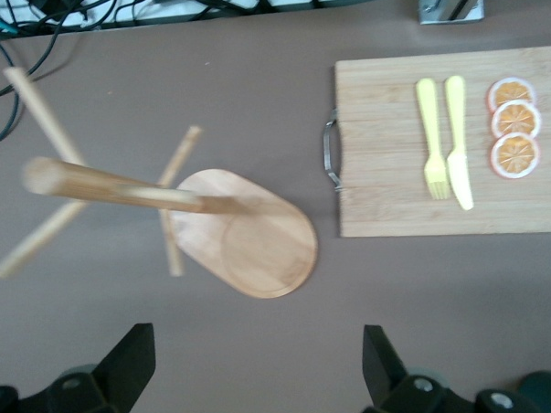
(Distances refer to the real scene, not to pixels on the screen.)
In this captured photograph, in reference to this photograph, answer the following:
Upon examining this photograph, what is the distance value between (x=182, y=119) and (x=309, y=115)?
0.606 ft

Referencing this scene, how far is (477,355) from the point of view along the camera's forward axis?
45.2cm

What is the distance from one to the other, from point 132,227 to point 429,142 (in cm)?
42.8

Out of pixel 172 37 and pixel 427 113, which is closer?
pixel 427 113

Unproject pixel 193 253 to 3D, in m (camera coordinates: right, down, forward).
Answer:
(-0.115, 0.066, 0.496)

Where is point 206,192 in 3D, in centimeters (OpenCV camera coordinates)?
(-9.7, -2.0, 50.0)

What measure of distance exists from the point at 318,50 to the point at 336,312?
1.197 feet

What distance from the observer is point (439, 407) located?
95mm

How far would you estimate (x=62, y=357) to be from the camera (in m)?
0.52

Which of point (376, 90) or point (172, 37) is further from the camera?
point (172, 37)

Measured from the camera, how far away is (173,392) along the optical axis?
0.50 meters

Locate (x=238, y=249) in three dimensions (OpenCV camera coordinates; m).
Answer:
(-0.050, 0.060, 0.490)

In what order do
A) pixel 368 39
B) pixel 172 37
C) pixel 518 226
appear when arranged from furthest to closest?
pixel 172 37 → pixel 368 39 → pixel 518 226

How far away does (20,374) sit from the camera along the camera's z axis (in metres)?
0.53

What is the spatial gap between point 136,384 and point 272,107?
0.43 metres

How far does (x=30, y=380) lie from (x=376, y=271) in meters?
0.53

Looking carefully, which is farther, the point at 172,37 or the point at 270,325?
the point at 172,37

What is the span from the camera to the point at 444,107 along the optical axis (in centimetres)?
45.8

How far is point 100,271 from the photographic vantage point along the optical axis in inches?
20.55

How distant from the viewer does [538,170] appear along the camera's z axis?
1.449 feet

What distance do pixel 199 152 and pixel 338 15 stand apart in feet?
0.90

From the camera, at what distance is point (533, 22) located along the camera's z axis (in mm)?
468

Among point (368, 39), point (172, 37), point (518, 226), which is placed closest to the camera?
point (518, 226)
